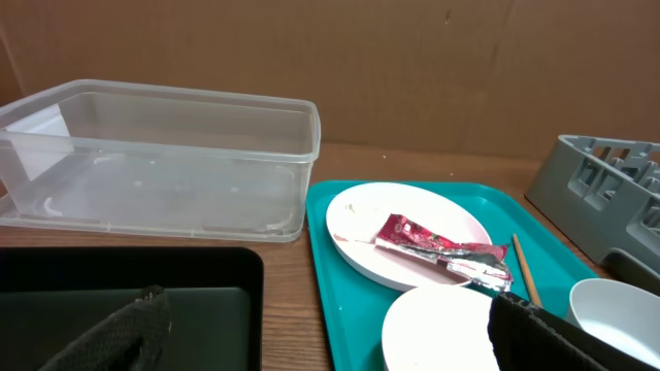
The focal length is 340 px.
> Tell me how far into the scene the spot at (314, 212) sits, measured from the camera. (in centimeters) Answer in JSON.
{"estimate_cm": 41.0}
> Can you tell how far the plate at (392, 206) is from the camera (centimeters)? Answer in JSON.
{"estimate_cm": 43.3}
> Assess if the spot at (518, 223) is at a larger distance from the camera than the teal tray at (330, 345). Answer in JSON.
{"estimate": true}
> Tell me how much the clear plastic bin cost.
I can't tell from a photo.
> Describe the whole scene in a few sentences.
A clear plastic bin and a black tray are on the left side of a wooden table, in front of a plain brown backdrop. Beside them, a teal tray holds white dishes, a shiny red and silver wrapper and a thin wooden stick. A grey rack with slots stands at the right edge, and two dark gripper fingers show at the bottom.
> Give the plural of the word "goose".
Geese.
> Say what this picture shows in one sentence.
A gripper's dark fingers reach over a wooden table holding assorted containers and white dishware, with a crumpled wrapper on one of the dishes.
